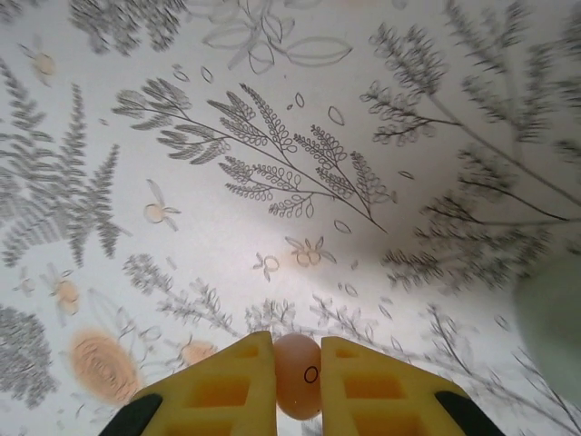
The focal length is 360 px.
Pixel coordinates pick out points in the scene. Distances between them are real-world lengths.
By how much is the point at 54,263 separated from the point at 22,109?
0.070 m

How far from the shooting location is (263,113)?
0.121m

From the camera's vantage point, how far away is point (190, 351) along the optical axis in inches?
6.09

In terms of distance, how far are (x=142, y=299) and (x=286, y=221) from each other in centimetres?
7.7

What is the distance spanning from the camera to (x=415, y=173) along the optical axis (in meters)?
0.112

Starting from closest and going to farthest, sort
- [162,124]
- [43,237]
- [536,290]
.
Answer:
[536,290], [162,124], [43,237]

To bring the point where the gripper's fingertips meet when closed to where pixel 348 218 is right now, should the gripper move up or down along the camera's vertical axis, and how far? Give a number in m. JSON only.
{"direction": "up", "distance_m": 0.035}

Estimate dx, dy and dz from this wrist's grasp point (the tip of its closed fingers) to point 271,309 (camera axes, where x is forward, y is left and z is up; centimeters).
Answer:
(4.5, 0.9, 0.0)

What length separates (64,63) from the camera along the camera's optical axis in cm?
13.8

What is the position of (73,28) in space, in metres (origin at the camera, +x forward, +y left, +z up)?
(0.133, 0.084, 0.072)

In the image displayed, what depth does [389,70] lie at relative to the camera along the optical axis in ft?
0.352

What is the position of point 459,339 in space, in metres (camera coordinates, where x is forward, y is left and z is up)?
(0.121, -0.057, -0.042)

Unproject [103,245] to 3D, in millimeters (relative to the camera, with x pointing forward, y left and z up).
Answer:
(154, 83, -12)

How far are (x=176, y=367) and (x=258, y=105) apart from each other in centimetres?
12.0

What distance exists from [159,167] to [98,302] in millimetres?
75

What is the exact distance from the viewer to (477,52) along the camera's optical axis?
0.100m

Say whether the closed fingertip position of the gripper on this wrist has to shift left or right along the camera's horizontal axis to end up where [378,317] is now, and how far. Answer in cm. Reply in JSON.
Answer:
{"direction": "right", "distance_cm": 2.9}

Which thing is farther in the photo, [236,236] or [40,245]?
[40,245]

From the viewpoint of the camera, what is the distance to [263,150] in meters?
0.124

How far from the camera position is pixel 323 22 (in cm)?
10.9

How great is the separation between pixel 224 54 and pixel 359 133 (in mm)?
53

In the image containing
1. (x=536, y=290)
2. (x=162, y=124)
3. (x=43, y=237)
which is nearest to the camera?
(x=536, y=290)

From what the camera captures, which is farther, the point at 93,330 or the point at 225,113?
the point at 93,330

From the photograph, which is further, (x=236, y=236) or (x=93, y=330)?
(x=93, y=330)

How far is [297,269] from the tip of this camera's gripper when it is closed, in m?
0.042

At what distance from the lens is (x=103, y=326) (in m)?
0.166
